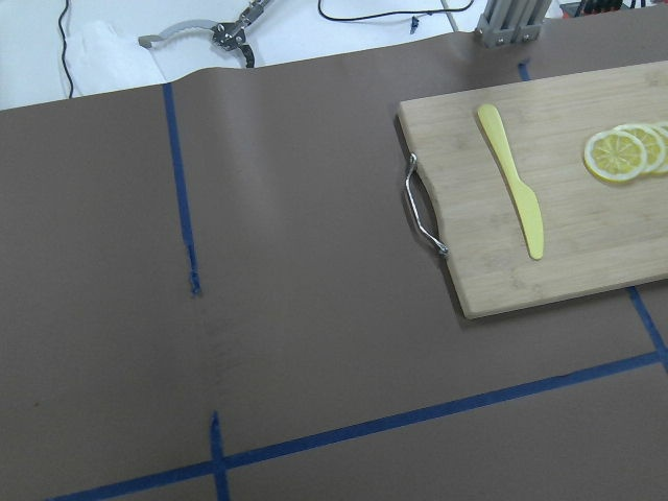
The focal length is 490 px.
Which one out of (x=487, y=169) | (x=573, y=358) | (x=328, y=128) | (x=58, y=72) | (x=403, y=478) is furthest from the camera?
(x=58, y=72)

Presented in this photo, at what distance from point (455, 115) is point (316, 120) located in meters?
0.148

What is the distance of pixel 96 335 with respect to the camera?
0.431 meters

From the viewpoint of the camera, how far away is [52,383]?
414mm

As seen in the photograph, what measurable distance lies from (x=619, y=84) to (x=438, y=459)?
0.445 meters

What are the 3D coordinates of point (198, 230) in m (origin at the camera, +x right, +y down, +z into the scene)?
(-0.132, -0.023, 0.473)

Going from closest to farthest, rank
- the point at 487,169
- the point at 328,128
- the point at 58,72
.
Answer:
1. the point at 487,169
2. the point at 328,128
3. the point at 58,72

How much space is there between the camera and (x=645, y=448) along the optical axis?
1.328ft

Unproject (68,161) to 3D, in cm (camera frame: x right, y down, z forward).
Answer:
(-27.5, -9.5, 50.1)

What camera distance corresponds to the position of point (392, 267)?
1.518 feet

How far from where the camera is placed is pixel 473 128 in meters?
0.506

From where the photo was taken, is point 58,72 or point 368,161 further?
point 58,72

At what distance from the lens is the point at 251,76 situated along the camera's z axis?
0.548 meters

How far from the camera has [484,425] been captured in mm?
409

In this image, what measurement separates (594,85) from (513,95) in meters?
0.095

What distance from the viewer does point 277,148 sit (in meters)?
0.512

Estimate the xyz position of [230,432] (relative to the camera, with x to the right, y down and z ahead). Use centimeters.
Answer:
(-8.6, 14.9, 40.3)

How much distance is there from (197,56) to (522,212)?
0.499 meters

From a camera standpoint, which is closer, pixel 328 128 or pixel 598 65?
pixel 328 128

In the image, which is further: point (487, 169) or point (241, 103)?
point (241, 103)

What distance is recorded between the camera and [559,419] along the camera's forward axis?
16.24 inches

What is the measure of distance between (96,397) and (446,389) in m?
0.298

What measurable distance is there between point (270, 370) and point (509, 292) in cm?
22.4
